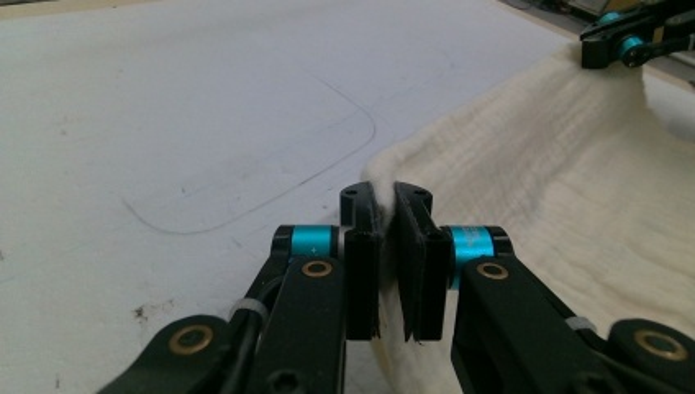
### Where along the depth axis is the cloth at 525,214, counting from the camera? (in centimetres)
18.9

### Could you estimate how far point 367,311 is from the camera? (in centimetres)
8.1

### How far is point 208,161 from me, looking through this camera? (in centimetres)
17.9

